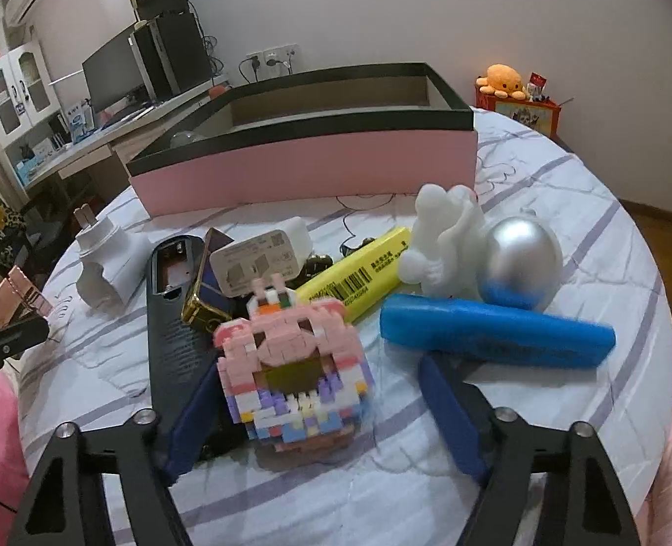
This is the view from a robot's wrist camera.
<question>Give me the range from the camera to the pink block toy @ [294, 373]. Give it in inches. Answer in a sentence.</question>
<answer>The distance from the camera to the pink block toy @ [294, 373] is 3.6 inches.</answer>
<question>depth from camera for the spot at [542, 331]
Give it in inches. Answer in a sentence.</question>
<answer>The distance from the camera to the spot at [542, 331] is 3.7 inches.</answer>
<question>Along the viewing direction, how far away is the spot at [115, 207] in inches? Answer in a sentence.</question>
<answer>From the look of it, the spot at [115, 207] is 11.2 inches from the camera.</answer>
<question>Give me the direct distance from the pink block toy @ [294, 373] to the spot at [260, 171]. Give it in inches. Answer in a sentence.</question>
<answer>The direct distance between the pink block toy @ [294, 373] and the spot at [260, 171] works out to 6.3 inches.</answer>
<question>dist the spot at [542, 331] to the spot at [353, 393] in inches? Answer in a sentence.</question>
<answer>Measured point to point, the spot at [542, 331] and the spot at [353, 393] are 2.9 inches apart.</answer>
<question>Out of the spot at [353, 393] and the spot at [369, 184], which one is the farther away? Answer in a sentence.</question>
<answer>Comparing how far the spot at [353, 393] and the spot at [369, 184] are from the camera, the farther is the spot at [369, 184].</answer>
